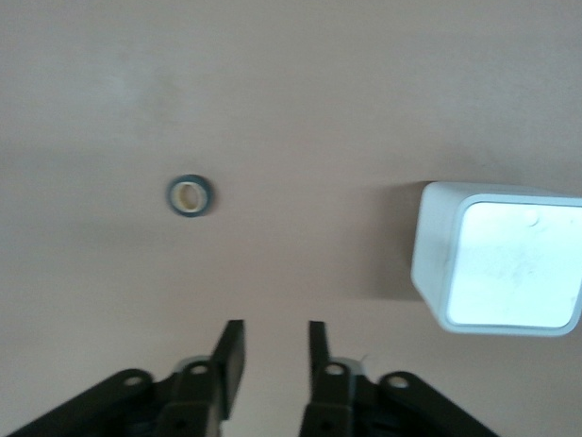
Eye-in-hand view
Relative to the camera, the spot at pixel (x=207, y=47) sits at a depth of 0.424 m.
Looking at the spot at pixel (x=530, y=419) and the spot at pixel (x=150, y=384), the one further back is the spot at pixel (x=530, y=419).
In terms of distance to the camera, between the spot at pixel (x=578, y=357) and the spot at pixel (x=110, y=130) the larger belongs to the spot at pixel (x=578, y=357).
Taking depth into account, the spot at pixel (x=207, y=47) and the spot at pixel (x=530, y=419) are 0.697 m apart.
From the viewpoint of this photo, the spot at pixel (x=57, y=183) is 0.468 m away.
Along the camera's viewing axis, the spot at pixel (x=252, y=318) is 0.511 m out.
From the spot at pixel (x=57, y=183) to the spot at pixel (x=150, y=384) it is 0.451 m.
